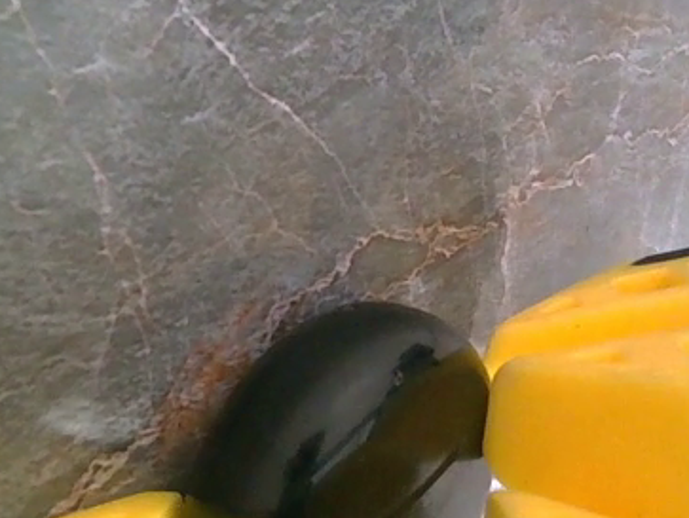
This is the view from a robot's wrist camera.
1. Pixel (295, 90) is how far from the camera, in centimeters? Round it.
9 cm.
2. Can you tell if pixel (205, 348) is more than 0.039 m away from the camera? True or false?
True.
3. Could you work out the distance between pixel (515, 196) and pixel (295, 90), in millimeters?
54 mm.
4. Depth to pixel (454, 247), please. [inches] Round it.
5 in.
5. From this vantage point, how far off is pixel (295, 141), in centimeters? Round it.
9 cm.
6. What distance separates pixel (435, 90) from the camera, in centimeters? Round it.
10 cm.
